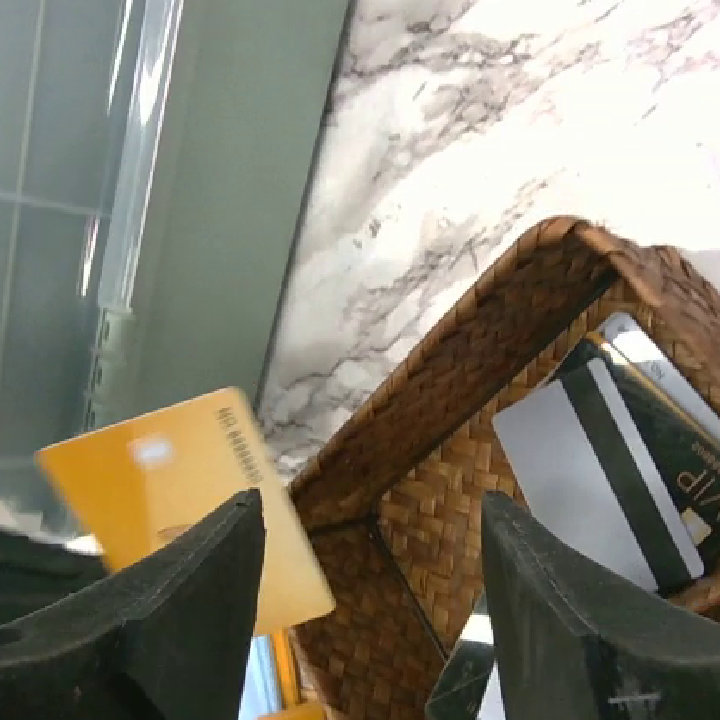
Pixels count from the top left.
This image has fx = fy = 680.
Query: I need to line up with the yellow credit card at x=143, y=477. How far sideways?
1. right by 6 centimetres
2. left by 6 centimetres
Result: 2
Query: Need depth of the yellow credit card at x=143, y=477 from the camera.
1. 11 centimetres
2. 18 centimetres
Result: 2
